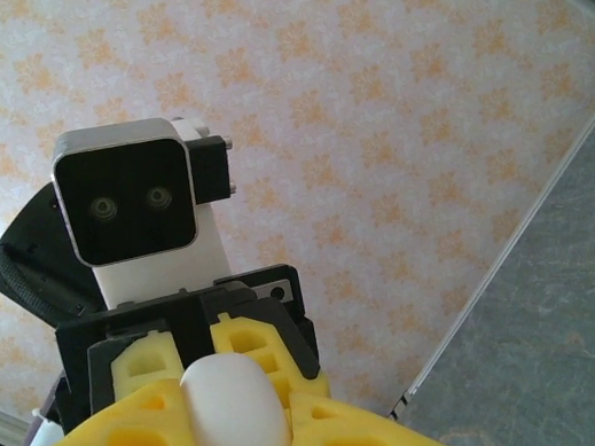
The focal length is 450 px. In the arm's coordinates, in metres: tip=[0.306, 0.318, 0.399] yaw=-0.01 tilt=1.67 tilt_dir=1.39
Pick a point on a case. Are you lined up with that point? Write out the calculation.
Case: pixel (237, 430)
Going straight down, the gripper lands at: (254, 410)
Offset right in the picture ≈ 0.007 m (measured in the arm's xy plane; from this camera angle, the point appears left of the landing spot)
Offset up in the picture ≈ -0.020 m
Picture right, in the arm's axes = (cos(yaw), sin(yaw)) = (cos(-0.01), sin(-0.01)) = (1.000, -0.010)
Picture up, in the arm's axes = (-sin(yaw), cos(yaw)) = (0.010, 1.000)
Move = offset right × picture right + offset up × picture up = 0.007 × (1.000, -0.010) + (-0.020) × (0.010, 1.000) = (0.007, -0.020) m
Target = tip + move = (0.306, 0.318) + (0.007, -0.020) = (0.313, 0.298) m
Length of the move = √(0.007² + (-0.020)²) = 0.021 m
Lined up (within 0.02 m)? 0.021 ≥ 0.02, so no
